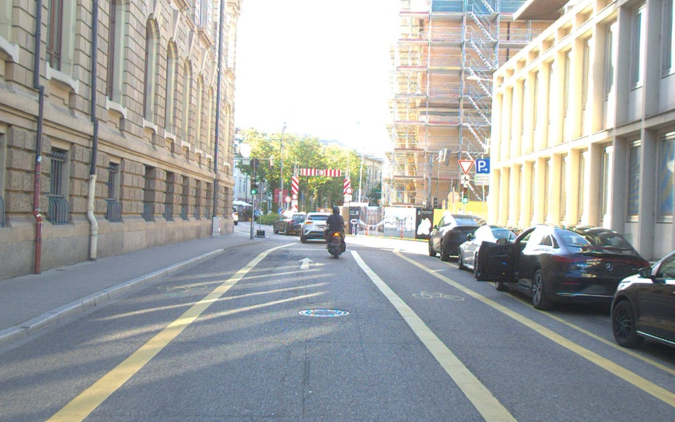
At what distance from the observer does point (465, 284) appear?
17.0 metres

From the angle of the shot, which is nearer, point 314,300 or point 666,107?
point 314,300

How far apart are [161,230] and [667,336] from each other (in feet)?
65.2

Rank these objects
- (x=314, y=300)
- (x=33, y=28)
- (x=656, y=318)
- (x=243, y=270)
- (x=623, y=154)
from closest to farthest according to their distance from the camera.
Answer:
(x=656, y=318) → (x=314, y=300) → (x=33, y=28) → (x=243, y=270) → (x=623, y=154)

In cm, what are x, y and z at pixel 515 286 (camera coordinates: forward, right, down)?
(1490, 368, 150)

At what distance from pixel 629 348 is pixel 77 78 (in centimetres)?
1335

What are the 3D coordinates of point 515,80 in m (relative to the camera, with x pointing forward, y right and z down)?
(33.38, 8.23, -5.74)

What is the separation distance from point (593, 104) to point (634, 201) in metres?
3.78

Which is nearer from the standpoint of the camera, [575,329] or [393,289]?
[575,329]

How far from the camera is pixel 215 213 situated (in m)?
39.1

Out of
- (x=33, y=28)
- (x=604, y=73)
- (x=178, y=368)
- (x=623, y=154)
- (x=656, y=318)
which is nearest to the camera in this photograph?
(x=178, y=368)

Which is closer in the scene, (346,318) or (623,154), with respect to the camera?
(346,318)

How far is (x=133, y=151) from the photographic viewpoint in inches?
844

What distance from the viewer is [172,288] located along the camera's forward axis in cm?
1449

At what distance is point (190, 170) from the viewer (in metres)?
31.1

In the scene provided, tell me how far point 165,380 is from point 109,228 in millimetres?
13319

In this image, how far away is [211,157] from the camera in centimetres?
3738

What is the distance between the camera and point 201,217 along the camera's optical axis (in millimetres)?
34988

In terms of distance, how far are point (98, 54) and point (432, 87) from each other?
41463mm

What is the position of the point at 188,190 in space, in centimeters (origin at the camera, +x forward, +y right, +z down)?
(3162, -658, -87)

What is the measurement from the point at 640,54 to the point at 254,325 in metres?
16.5

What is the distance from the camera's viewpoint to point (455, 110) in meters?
56.5

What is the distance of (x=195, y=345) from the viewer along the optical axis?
8326mm
